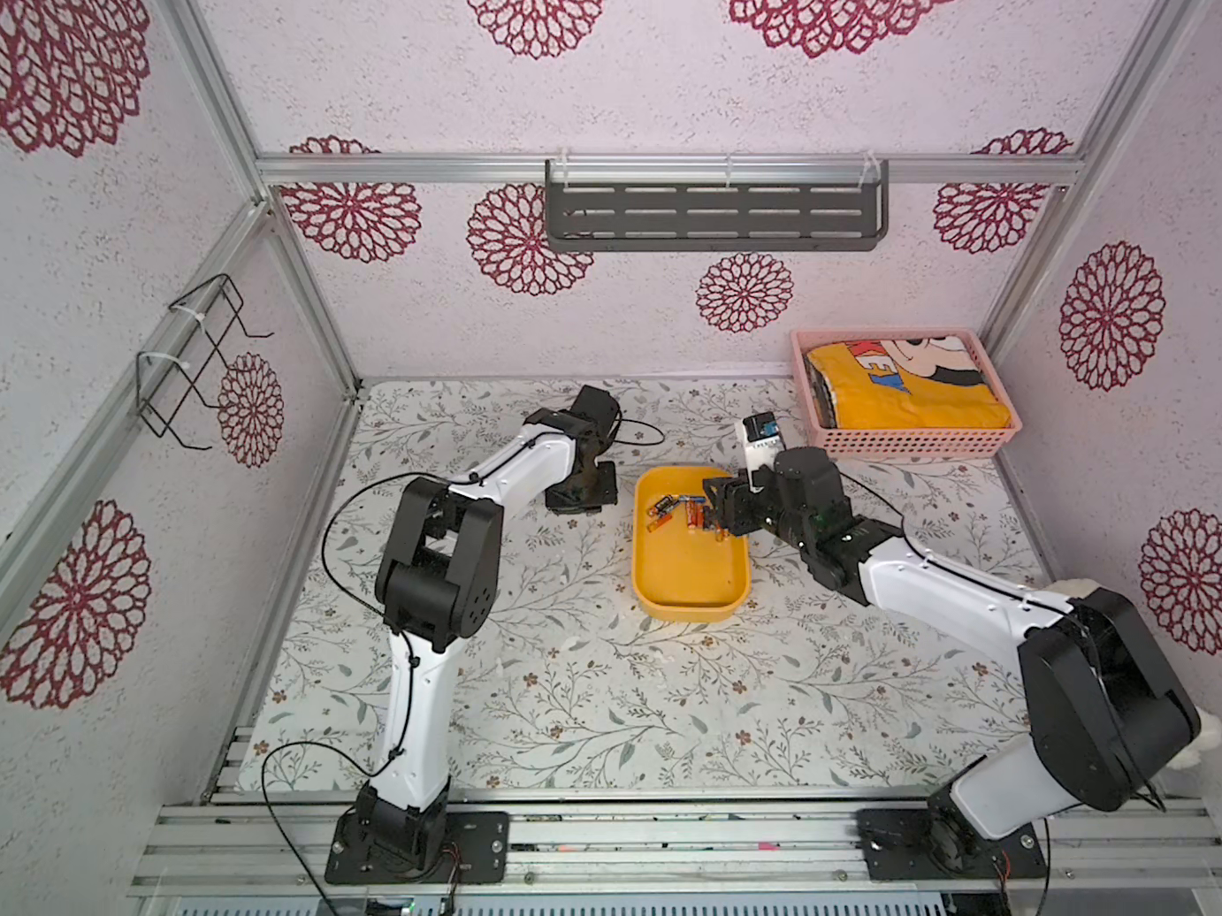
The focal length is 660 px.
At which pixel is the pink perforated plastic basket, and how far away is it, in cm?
(865, 393), 109.1 cm
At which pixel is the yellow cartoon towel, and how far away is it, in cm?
(940, 382), 114.2 cm
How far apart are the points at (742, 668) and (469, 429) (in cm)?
61.7
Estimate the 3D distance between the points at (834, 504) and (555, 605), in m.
0.450
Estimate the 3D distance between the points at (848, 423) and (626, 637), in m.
0.496
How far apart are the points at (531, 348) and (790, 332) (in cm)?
48.4
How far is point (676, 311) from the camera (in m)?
1.183
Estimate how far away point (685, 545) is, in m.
1.021
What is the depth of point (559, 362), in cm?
126.2
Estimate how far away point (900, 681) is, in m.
0.885
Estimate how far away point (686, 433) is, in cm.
116.4
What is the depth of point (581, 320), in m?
1.186
